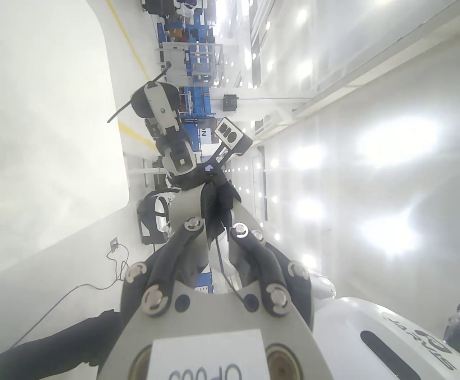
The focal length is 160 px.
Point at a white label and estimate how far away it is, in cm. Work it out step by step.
Pixel: (235, 355)
Opposite edges: (151, 354), (265, 354)
Apparent size = 265 - 151 = 114 px
True size ≈ 3.3 cm
Depth = focal length · true size / apparent size = 160 · 3.3 / 114 = 4.6 cm
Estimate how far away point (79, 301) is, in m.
1.154
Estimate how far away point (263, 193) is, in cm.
661.0
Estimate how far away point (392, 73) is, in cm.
333.5
